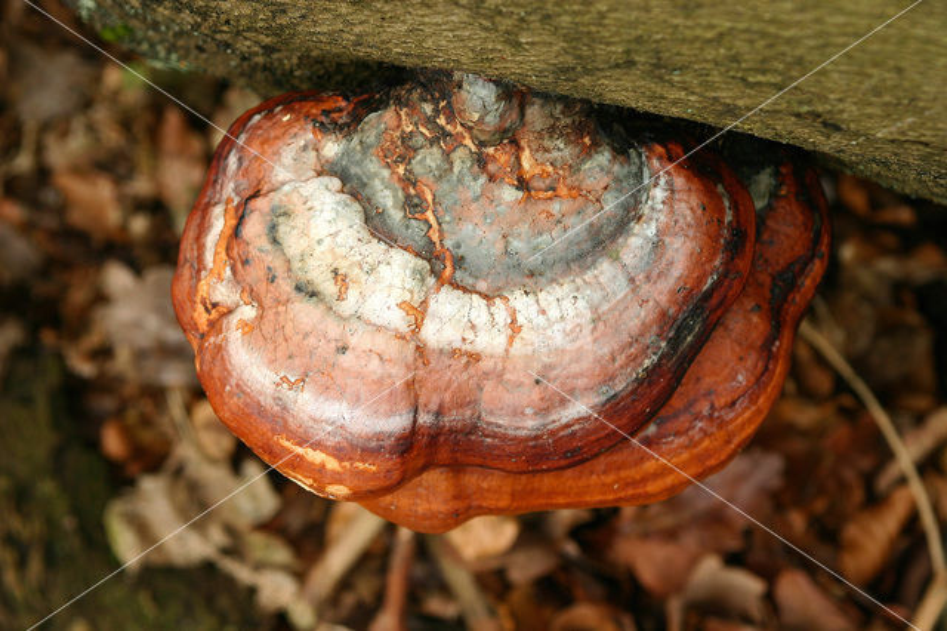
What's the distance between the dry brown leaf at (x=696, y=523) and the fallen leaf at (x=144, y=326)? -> 21.6 cm.
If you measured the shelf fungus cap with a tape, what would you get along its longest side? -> 14.1 cm.
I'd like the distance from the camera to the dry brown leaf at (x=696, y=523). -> 37.6 cm.
